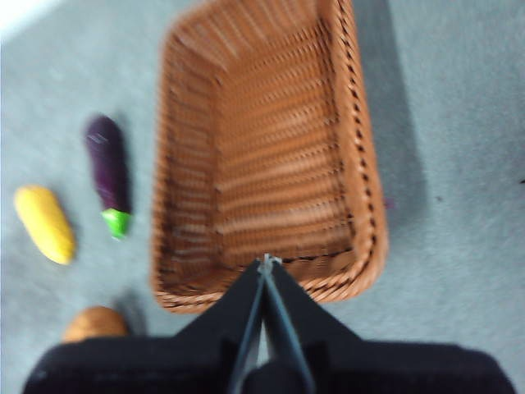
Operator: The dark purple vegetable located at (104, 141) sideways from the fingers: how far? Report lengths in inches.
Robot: 7.7 in to the left
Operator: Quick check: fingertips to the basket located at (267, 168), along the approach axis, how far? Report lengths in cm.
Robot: 21.3 cm
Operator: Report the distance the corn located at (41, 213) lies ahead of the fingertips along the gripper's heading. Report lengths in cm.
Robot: 31.1 cm
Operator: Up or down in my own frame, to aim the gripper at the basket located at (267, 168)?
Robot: Down
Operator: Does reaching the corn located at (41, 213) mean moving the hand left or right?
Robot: Left
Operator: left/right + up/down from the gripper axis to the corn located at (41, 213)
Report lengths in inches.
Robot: 11.2 in to the left; 4.6 in down
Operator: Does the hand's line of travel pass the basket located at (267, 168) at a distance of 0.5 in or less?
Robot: No
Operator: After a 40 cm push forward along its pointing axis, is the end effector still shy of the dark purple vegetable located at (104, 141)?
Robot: No
